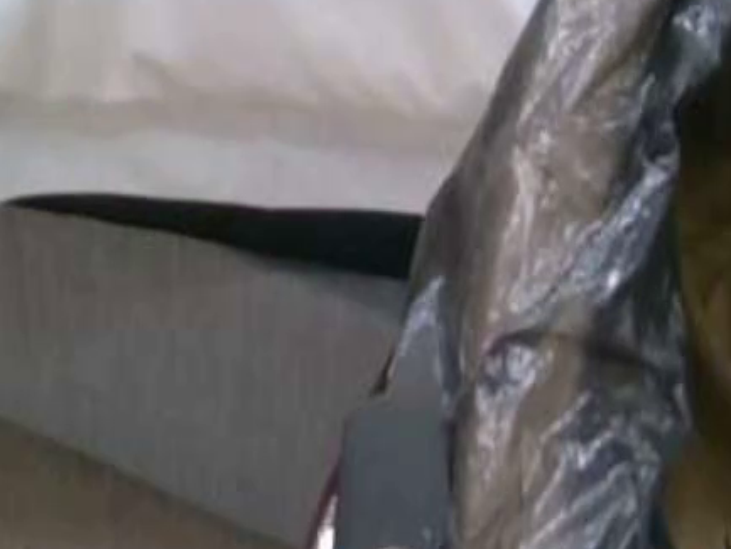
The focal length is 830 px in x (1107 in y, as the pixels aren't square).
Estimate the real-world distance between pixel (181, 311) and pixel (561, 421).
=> ~423 millimeters
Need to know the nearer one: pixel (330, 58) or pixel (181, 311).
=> pixel (330, 58)
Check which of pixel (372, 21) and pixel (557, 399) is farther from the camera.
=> pixel (372, 21)
